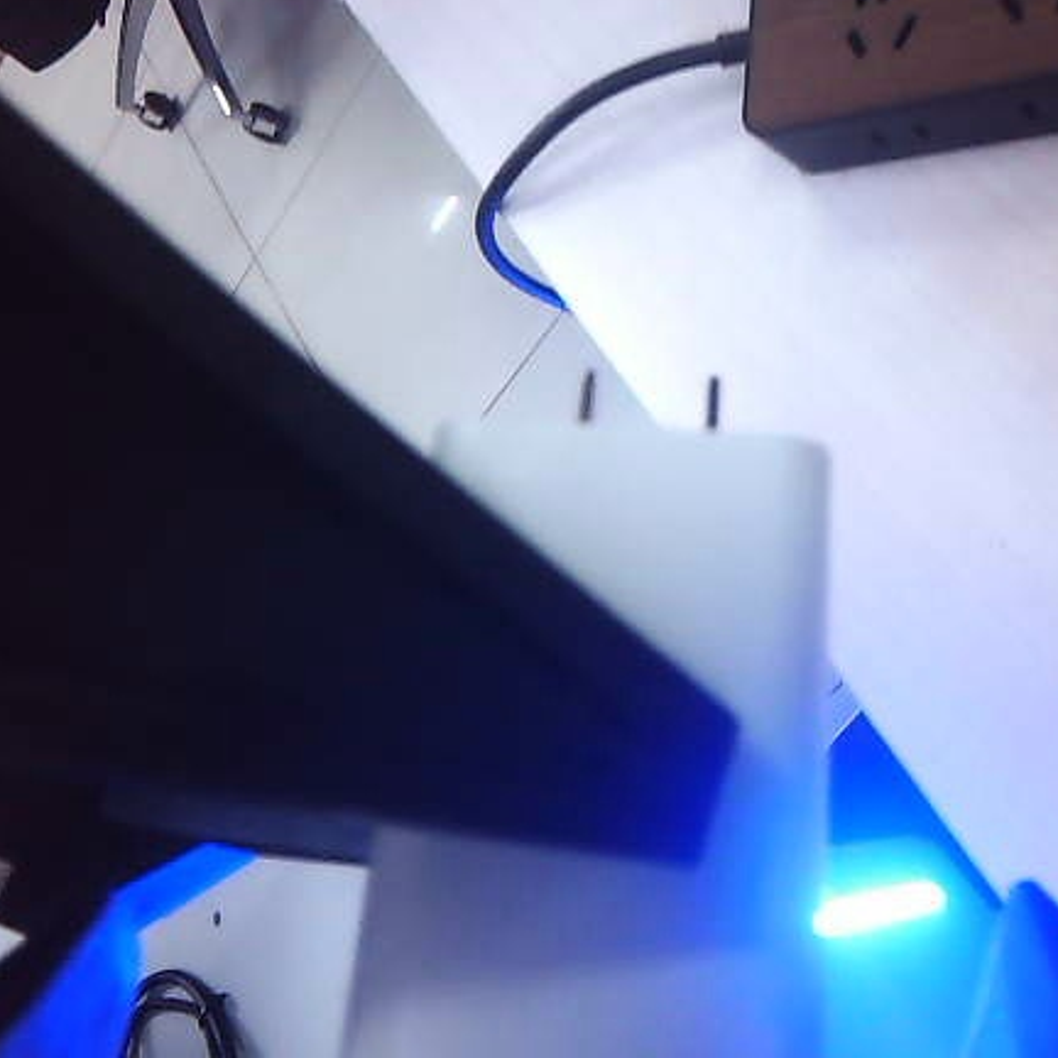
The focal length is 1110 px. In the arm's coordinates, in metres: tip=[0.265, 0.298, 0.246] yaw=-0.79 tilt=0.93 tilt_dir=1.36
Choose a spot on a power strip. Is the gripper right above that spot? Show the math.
Power strip: pixel (936, 15)
Spot straight below the gripper: (566, 900)
Gap right in the picture ≈ -0.035 m (as if seen from straight overhead; perspective puts the point's pixel right of the landing spot)
Gap up in the picture ≈ 0.184 m
Picture right, in the arm's axes = (cos(yaw), sin(yaw)) = (cos(-0.79), sin(-0.79)) = (0.704, -0.710)
Picture up, in the arm's axes = (-sin(yaw), cos(yaw)) = (0.710, 0.704)
Move = gap right × picture right + gap up × picture up = -0.035 × (0.704, -0.710) + 0.184 × (0.710, 0.704) = (0.106, 0.154) m
New position = tip + move = (0.265, 0.298) + (0.106, 0.154) = (0.371, 0.452) m
Distance to move = √(0.106² + 0.154²) = 0.187 m
Lined up (within 0.02 m)? 0.187 ≥ 0.02, so no
